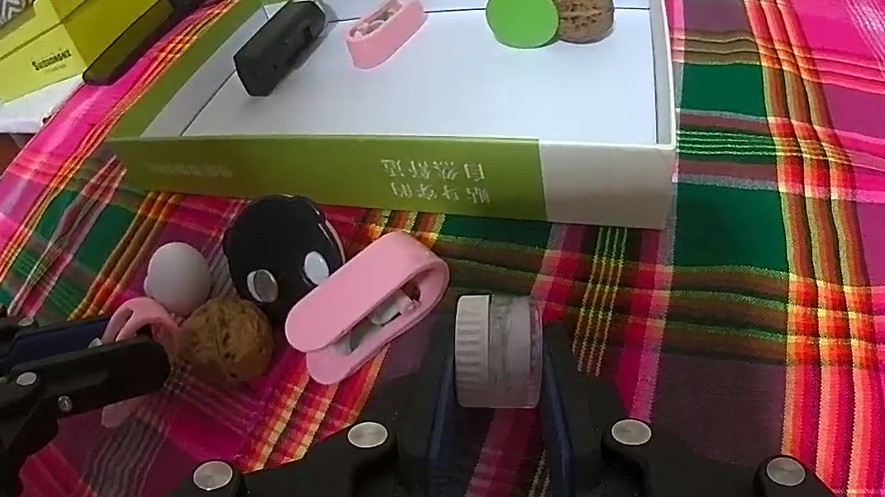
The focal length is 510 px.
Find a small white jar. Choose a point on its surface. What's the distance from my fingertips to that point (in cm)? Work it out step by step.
Where the fingertips would meet: pixel (494, 349), depth ≈ 12.9 cm
Small white jar: pixel (497, 353), depth ≈ 10.8 cm
Ahead = object depth − fingertip depth = 10.8 − 12.9 = -2.1 cm
Right of the fingertips ≈ 0.0 cm
Down from the fingertips ≈ -0.5 cm
Straight-line distance = √(ahead² + right² + down²) = √((-2.1)² + 0.0² + (-0.5)²) = 2.2 cm
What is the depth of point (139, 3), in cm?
42.8
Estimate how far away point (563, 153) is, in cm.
13.6
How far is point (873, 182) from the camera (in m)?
0.148
